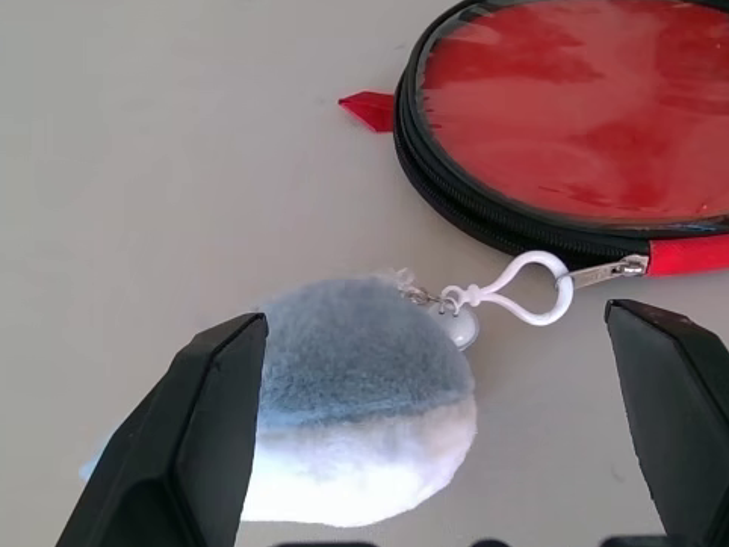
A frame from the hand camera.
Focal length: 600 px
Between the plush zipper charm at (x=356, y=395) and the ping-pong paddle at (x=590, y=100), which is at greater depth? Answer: the ping-pong paddle
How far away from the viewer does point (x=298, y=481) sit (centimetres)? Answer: approx. 13 cm
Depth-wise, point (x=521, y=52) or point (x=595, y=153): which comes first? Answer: point (x=595, y=153)
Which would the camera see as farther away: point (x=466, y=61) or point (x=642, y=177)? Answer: point (x=466, y=61)
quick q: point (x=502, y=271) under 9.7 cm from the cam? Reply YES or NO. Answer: NO
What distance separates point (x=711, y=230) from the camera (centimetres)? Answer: approx. 22 cm
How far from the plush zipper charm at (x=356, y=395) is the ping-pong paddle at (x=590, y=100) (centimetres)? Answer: approx. 22 cm
